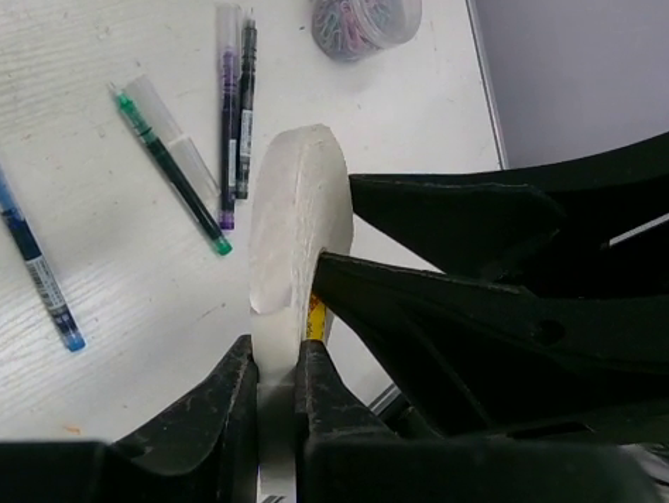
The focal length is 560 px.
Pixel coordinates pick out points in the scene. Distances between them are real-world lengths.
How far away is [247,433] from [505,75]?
1.855ft

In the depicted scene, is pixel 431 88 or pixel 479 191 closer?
pixel 479 191

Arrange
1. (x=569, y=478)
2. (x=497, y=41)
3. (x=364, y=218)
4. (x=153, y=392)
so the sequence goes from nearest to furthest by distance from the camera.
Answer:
(x=569, y=478) < (x=364, y=218) < (x=153, y=392) < (x=497, y=41)

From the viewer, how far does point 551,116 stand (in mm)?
582

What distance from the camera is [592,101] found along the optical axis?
54.8 centimetres

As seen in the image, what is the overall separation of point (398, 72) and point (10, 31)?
0.951 feet

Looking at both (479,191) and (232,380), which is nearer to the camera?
(232,380)

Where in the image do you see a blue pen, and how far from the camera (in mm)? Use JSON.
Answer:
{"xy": [27, 242], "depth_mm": 284}

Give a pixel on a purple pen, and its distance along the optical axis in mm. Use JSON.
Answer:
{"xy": [227, 113], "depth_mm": 358}

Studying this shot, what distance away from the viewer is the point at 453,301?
0.157m

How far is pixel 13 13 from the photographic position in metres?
0.279

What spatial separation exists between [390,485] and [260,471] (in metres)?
0.099

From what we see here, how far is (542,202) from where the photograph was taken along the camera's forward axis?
0.179m

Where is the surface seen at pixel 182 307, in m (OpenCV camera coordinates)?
(-0.099, 0.036, 0.354)

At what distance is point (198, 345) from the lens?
1.193 feet

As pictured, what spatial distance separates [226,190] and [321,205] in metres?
0.208

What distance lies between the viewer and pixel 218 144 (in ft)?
1.189

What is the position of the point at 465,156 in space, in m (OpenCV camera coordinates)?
(0.122, -0.089, 0.536)

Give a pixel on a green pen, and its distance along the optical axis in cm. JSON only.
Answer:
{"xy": [172, 170], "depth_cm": 33.5}

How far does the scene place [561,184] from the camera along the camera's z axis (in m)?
0.179
